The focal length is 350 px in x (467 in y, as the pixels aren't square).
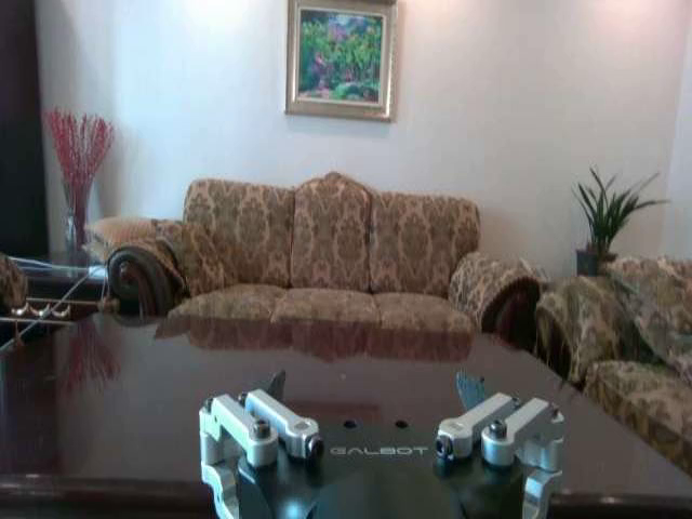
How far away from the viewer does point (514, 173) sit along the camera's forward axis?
2708 millimetres

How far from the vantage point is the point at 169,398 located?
88.9 centimetres

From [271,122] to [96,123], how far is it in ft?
4.21

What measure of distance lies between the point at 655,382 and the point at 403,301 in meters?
1.19

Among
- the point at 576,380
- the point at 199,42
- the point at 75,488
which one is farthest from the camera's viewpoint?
the point at 199,42

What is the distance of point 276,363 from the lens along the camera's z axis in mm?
1130

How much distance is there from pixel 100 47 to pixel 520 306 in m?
3.13

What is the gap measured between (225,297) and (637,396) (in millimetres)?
1846

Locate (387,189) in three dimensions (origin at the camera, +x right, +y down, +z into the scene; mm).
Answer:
(296, -430, 2710)

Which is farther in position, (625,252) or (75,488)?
(625,252)

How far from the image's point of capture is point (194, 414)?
0.83m

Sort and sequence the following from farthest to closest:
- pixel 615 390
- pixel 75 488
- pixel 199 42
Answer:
pixel 199 42
pixel 615 390
pixel 75 488

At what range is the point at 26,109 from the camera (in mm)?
2453

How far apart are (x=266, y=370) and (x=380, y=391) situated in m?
0.35

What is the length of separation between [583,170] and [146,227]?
3.20 meters

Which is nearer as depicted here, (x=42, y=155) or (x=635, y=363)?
(x=635, y=363)

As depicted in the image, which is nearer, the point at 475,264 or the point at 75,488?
the point at 75,488

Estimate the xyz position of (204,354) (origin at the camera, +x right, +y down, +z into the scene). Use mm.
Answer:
(-477, 223, 1165)

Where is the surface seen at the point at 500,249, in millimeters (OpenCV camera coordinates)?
(1170, -88, 2724)

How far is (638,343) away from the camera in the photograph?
4.907ft

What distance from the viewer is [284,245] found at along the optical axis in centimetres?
239.9

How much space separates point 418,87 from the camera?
2.65 meters

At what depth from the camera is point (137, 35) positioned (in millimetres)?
2567
